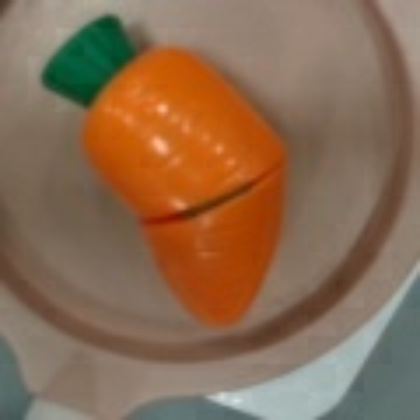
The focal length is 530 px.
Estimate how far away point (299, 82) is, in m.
0.131
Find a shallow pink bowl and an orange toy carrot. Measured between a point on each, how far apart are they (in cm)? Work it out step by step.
Shallow pink bowl: at (369, 264), depth ≈ 14.2 cm
Orange toy carrot: at (187, 180), depth ≈ 11.0 cm
Difference across the image ≈ 5.0 cm
Depth difference = 14.2 − 11.0 = 3.2 cm
Straight-line distance = √(difference across the image² + depth difference²) = √(5.0² + 3.2²) = 5.9 cm
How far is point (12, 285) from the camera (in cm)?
14.0
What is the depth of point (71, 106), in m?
0.133
